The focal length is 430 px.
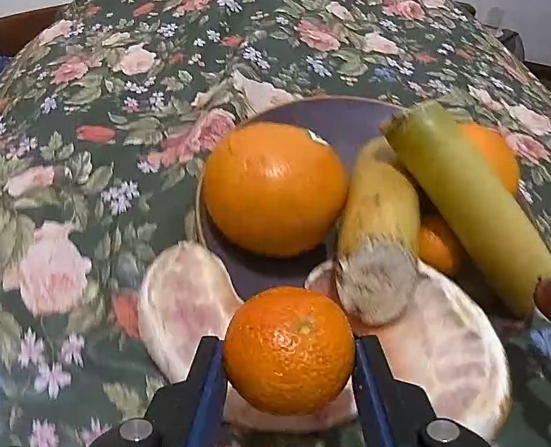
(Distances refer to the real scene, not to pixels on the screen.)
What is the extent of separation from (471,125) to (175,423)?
0.218 m

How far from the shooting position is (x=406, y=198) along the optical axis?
7.04 inches

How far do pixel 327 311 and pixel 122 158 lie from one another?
0.189 meters

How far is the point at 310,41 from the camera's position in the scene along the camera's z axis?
0.392 metres

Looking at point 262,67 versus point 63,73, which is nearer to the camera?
point 262,67

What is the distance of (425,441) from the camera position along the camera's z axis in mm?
71

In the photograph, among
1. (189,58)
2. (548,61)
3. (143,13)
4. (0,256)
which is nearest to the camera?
(0,256)

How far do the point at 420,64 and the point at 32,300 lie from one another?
38.9 cm

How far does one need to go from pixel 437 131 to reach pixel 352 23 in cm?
31.4

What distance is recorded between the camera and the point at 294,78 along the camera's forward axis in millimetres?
340

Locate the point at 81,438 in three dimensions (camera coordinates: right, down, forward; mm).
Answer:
(-76, 82, 140)

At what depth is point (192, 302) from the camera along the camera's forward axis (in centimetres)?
16.8

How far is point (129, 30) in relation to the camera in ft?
1.414

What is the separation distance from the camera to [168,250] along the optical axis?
183 mm

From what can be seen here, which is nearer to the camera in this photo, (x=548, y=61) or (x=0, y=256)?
(x=0, y=256)

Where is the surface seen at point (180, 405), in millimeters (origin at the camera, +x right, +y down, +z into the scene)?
(-21, 39, 87)

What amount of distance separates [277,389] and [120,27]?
467mm

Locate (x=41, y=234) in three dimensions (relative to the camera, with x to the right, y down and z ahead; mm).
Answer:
(-115, 5, 191)

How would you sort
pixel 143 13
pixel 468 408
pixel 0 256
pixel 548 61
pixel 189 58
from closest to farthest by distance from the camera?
pixel 468 408 → pixel 0 256 → pixel 189 58 → pixel 143 13 → pixel 548 61

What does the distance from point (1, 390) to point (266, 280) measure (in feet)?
0.422

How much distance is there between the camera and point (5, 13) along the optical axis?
1150 mm

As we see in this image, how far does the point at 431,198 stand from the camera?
191 mm

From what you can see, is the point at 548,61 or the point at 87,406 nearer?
the point at 87,406
